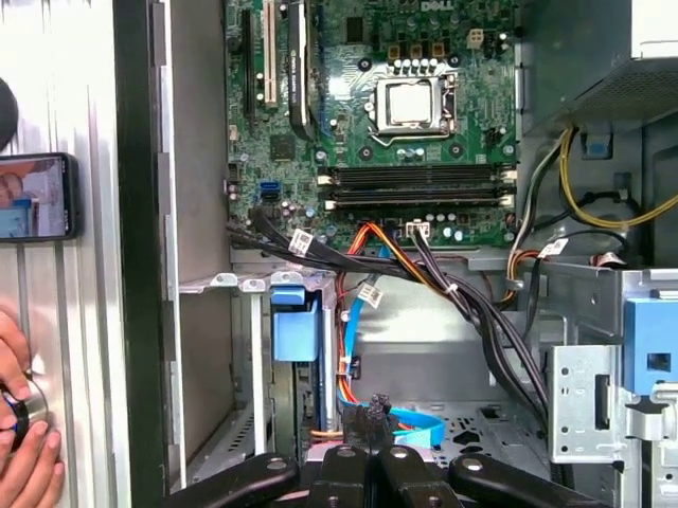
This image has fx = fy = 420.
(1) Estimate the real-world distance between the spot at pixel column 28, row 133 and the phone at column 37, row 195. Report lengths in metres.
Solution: 0.063 metres.
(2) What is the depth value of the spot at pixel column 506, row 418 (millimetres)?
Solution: 363 millimetres.
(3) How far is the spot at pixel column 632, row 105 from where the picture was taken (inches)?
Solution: 11.1 inches.
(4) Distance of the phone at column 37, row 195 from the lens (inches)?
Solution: 15.1 inches.
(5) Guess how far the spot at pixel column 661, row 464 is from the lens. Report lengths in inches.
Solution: 8.2 inches.
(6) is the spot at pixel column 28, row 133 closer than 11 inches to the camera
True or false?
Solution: False.
